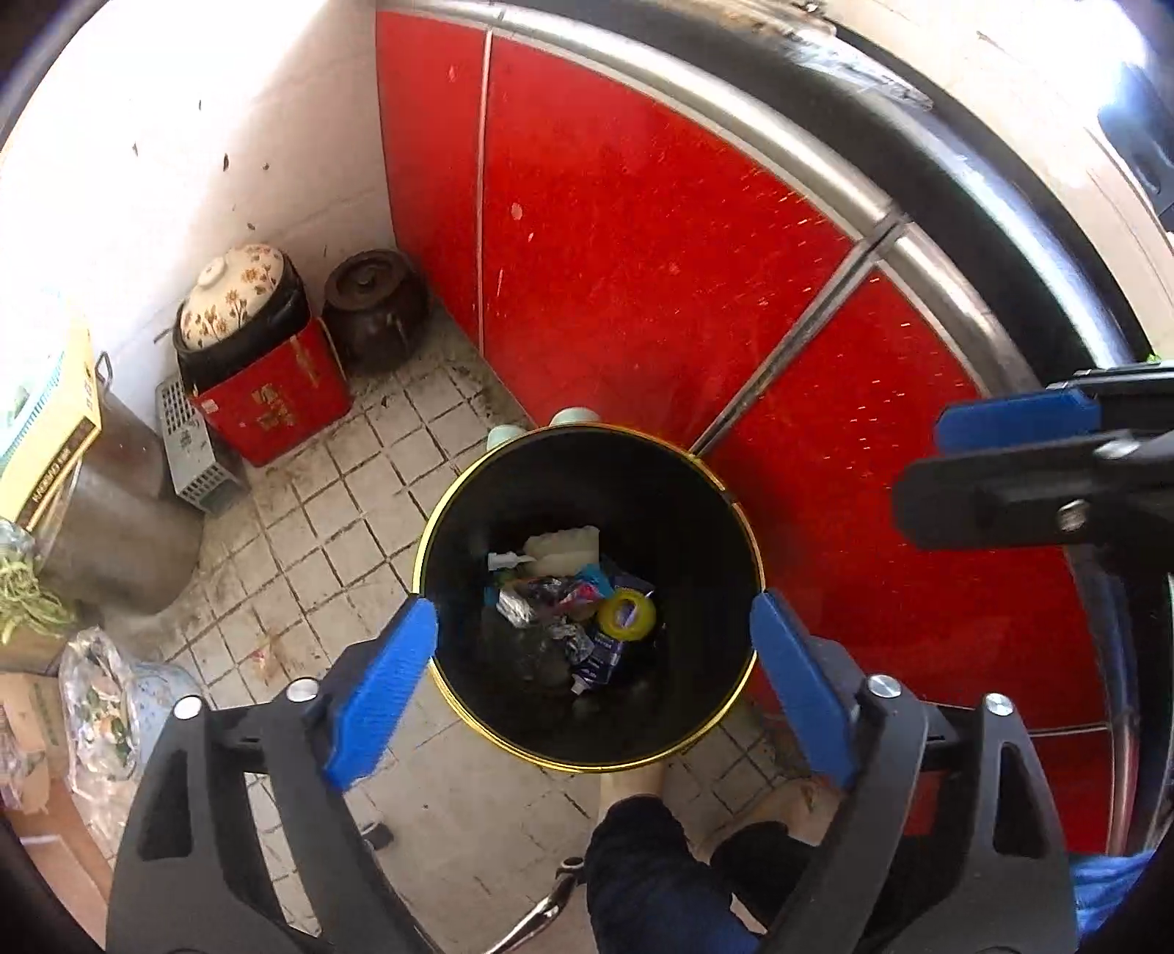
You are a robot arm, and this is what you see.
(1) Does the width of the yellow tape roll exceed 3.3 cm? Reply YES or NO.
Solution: YES
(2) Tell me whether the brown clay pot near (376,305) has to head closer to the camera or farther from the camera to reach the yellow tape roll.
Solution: closer
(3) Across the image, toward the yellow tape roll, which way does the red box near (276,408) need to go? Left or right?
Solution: right
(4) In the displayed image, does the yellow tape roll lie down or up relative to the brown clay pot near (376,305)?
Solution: down
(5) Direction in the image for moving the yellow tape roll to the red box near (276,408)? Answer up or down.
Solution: up
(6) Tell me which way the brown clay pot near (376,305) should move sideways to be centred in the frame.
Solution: right
